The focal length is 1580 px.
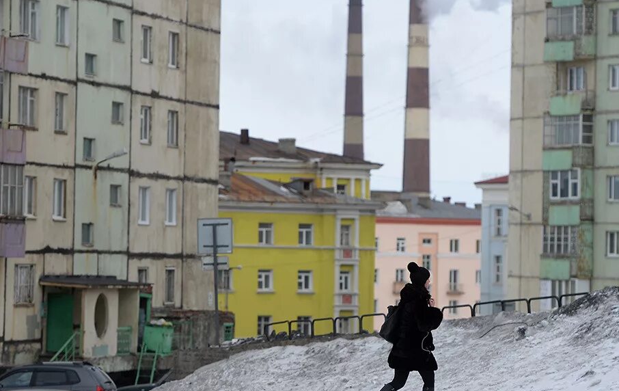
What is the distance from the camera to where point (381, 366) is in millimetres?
32833

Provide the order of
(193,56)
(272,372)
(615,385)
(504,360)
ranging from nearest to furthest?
(615,385), (504,360), (272,372), (193,56)

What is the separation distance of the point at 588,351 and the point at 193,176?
143 feet

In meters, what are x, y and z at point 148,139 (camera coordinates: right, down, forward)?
(-6.82, -2.36, 67.24)

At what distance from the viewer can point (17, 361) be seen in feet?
187

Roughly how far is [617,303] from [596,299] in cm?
100

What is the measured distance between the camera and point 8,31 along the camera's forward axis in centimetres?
5701

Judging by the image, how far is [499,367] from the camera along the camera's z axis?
29393 mm

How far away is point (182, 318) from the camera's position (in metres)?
66.9

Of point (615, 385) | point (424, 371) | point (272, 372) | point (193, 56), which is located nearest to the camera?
point (424, 371)

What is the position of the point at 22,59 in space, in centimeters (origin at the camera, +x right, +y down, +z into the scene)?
(-1028, -485, 5679)

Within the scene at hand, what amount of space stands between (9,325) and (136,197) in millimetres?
10787

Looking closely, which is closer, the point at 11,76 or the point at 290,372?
the point at 290,372

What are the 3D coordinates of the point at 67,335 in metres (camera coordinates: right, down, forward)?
(-9.10, 5.26, 59.79)

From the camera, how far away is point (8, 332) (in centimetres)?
5682

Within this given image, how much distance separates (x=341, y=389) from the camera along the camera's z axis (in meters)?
31.4

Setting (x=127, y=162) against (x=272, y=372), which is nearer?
(x=272, y=372)

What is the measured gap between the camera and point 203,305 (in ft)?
234

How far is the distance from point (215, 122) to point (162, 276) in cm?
824

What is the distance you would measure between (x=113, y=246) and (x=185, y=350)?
20.8 m

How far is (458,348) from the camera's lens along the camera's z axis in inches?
1294

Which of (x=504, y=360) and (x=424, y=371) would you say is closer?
(x=424, y=371)

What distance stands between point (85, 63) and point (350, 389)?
112 ft
